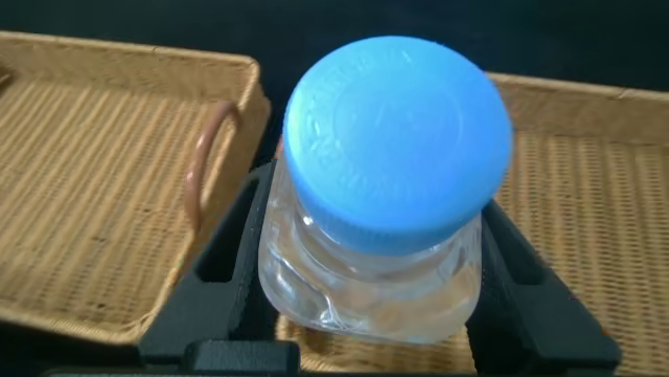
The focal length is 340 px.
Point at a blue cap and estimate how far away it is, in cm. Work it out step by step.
Pixel: (398, 135)
Edges: (306, 209), (482, 71)
Span in pixels = √((482 − 306)² + (209 − 71)²) = 224 px
Real span ≈ 5.0 cm
Depth = focal length × real span / span in pixels = 340 × 5.0 / 224 = 7.6 cm
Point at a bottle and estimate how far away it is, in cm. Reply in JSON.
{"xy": [395, 158], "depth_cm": 6.8}
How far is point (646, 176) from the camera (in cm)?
35.1
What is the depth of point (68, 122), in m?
0.448
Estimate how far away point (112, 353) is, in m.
0.304
